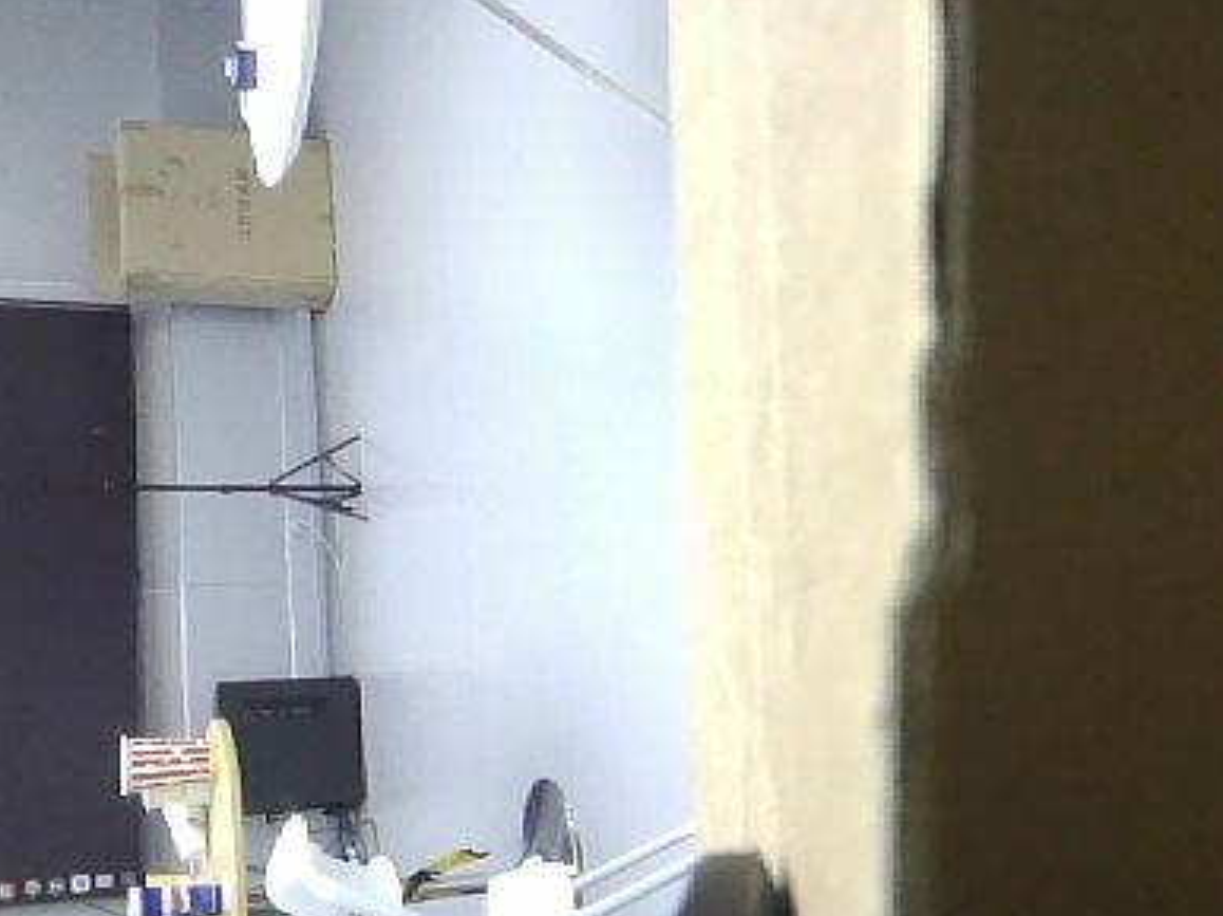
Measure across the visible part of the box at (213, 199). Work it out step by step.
True span ≈ 47.7 cm
Edges: (207, 303), (217, 133)
Span in the image = √((217 - 207)² + (303 - 133)²) = 170 px
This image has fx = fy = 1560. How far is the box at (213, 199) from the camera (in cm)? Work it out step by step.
Depth = focal length · true span / span in the image = 1560 · 47.7 / 170 = 437.7 cm
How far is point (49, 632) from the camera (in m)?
4.125
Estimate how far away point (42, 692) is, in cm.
409.5
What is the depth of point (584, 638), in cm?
294.6
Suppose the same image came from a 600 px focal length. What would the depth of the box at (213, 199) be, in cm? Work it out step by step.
Depth = focal length · true span / span in the image = 600 · 47.7 / 170 = 168.4 cm
